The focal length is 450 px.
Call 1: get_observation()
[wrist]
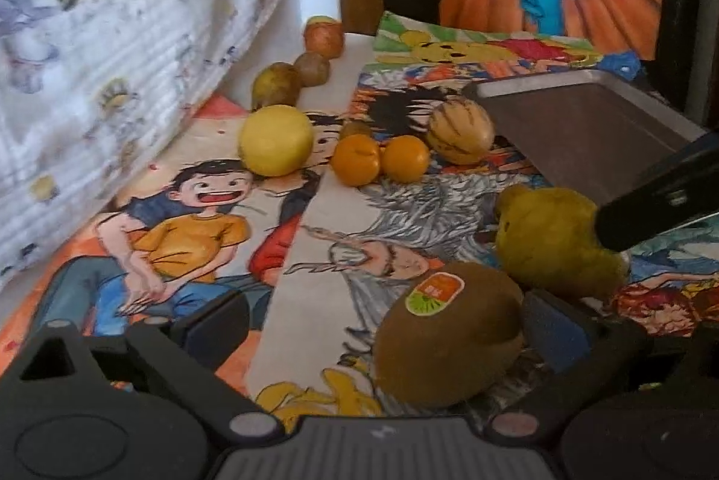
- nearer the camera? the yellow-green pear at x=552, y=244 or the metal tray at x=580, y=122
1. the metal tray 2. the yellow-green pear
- 2
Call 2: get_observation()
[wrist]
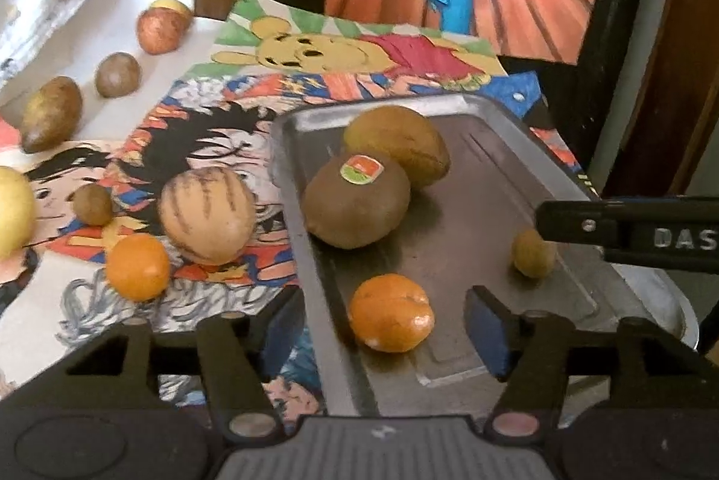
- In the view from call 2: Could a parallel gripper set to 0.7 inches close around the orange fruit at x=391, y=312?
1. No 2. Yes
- 1
